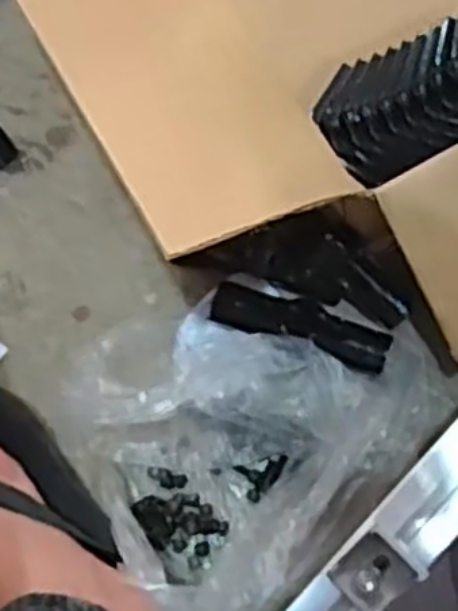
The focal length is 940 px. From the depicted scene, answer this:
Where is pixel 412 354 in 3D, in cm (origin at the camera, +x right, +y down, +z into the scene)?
(13.0, 3.5, 65.4)

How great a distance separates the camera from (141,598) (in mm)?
598

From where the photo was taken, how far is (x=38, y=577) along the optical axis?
0.584 meters

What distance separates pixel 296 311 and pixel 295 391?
0.201ft

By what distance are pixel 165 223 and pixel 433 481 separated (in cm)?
20.3

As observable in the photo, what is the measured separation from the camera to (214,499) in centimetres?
66.9

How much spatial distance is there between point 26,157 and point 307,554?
0.377 m

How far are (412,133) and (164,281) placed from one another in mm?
221

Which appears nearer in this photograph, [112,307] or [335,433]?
[335,433]

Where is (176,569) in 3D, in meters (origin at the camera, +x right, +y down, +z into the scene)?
(-0.035, 0.182, 0.664)

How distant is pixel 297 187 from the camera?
550 mm

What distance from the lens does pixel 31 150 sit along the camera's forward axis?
753mm

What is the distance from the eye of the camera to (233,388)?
63.8 centimetres

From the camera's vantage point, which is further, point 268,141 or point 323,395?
point 323,395

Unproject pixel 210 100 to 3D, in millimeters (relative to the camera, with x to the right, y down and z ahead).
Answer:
(-11, -126, 577)

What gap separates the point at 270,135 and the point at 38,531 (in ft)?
0.931

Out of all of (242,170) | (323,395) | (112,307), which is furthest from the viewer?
(112,307)

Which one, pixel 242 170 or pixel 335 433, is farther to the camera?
pixel 335 433

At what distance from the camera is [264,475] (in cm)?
66.4

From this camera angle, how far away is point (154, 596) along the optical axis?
586 millimetres

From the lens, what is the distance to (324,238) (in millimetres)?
652

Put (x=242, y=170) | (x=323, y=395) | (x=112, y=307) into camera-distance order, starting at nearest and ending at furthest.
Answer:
(x=242, y=170)
(x=323, y=395)
(x=112, y=307)

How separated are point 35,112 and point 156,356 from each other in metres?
0.228
